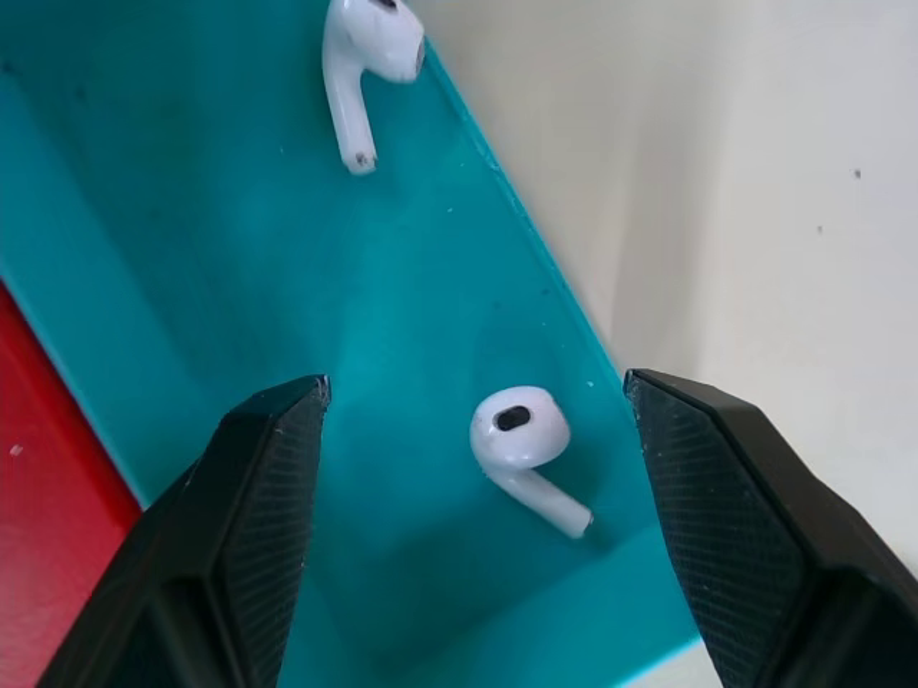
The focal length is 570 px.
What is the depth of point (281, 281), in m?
0.125
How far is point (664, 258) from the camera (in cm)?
12.7
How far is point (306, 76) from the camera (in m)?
0.121
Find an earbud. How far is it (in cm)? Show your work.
Position in the image: (519, 437)
Opposite edges: (507, 388), (541, 517)
Apparent size = sqrt((541 - 507)^2 + (517 - 388)^2) = 133 px
Real size: about 2.8 cm
Depth = focal length * real size / apparent size = 570 * 2.8 / 133 = 12.0 cm
